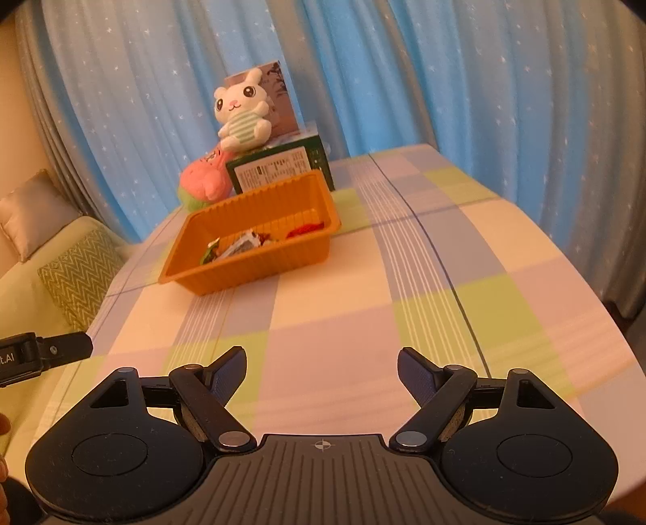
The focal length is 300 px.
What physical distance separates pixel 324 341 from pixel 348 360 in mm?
38

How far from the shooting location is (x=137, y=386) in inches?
2.81

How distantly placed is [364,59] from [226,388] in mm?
911

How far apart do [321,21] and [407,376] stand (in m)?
0.874

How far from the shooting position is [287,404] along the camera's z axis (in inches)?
10.49

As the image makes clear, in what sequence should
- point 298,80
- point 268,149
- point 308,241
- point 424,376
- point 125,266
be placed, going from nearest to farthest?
point 424,376 → point 308,241 → point 268,149 → point 125,266 → point 298,80

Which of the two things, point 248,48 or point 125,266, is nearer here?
point 125,266

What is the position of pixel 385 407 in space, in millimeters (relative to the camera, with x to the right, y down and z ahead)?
(54, 110, 239)

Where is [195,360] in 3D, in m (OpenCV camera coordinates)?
(-0.155, 0.100, 0.341)

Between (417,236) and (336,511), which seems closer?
(336,511)

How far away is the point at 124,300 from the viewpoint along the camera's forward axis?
0.506m

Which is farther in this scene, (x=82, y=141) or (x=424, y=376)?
(x=82, y=141)

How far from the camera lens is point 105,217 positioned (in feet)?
4.192

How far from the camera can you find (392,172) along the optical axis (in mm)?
623

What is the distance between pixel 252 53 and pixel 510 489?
1023mm

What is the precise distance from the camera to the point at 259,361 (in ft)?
1.039

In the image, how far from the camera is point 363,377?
0.270 metres

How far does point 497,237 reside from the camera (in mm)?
367

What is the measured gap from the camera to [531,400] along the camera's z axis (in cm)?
6.9

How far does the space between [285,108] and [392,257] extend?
1.516ft

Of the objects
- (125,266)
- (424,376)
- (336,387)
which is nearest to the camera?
(424,376)

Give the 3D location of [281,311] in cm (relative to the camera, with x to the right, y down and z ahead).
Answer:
(-5.1, 4.0, 37.3)

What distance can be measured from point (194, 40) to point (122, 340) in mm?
941
